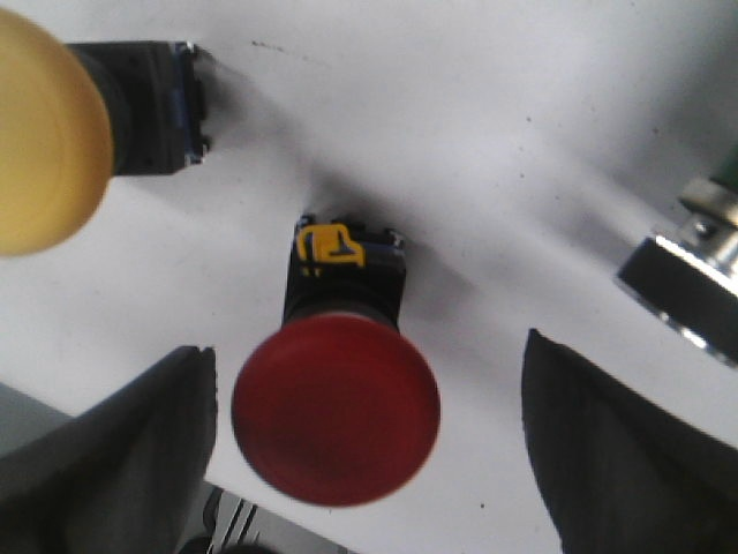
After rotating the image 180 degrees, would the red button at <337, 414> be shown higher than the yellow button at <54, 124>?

yes

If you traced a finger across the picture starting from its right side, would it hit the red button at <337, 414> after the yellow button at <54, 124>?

no

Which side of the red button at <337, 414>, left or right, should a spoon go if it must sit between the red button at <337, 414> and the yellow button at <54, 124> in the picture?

left

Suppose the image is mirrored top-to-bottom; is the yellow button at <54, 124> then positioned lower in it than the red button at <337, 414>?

yes

